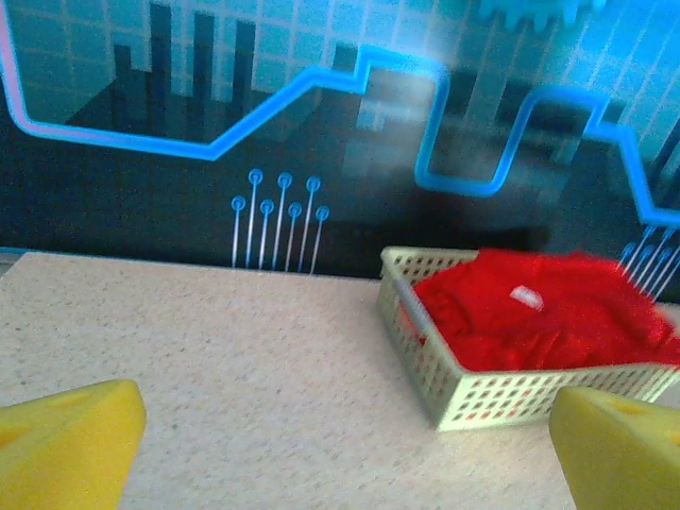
**Question:** Which side would I find the red cloth seen at 589,329 on relative to my fingers, left or right?
[A] left [B] right
**Answer:** B

**Question:** In this picture, the basket seen at 461,398 is left of the gripper or right?
[A] left [B] right
**Answer:** B

